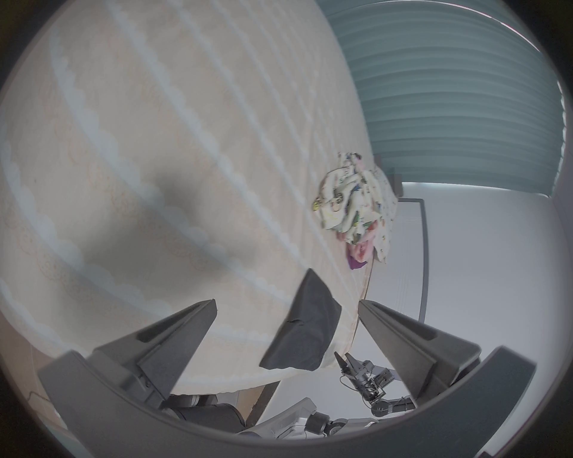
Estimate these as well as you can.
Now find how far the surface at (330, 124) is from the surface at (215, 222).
They're about 41.0 centimeters apart.
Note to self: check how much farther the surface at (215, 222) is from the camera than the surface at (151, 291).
The gap is 5.1 centimeters.
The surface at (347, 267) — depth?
Depth: 58.0 centimeters.
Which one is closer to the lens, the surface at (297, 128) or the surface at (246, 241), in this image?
The surface at (246, 241) is nearer.
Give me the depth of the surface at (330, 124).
37.0 centimeters, roughly.
